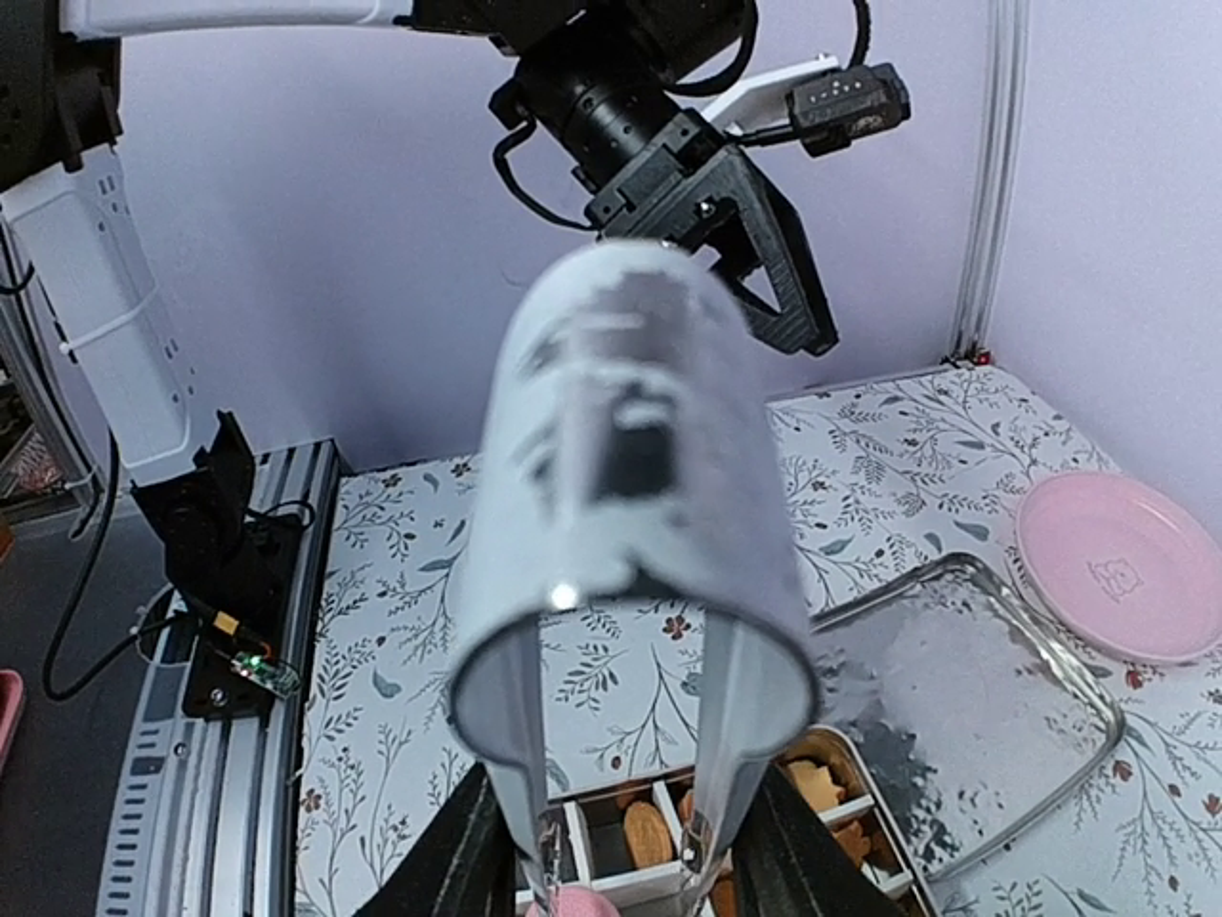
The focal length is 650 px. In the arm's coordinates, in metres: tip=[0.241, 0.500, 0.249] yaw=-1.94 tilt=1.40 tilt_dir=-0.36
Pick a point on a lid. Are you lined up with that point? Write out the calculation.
Lid: pixel (978, 721)
Where the gripper would land, going straight down: (621, 787)
Gap right in the picture ≈ 0.200 m
Gap up in the picture ≈ 0.124 m
Picture right, in the arm's axes = (cos(yaw), sin(yaw)) = (cos(-1.94), sin(-1.94)) = (-0.361, -0.933)
Picture up, in the arm's axes = (-sin(yaw), cos(yaw)) = (0.933, -0.361)
Move = gap right × picture right + gap up × picture up = 0.200 × (-0.361, -0.933) + 0.124 × (0.933, -0.361) = (0.043, -0.231) m
Target = tip + move = (0.241, 0.500) + (0.043, -0.231) = (0.284, 0.269) m
Length of the move = √(0.043² + (-0.231)²) = 0.235 m
Lined up (within 0.02 m)? 0.235 ≥ 0.02, so no
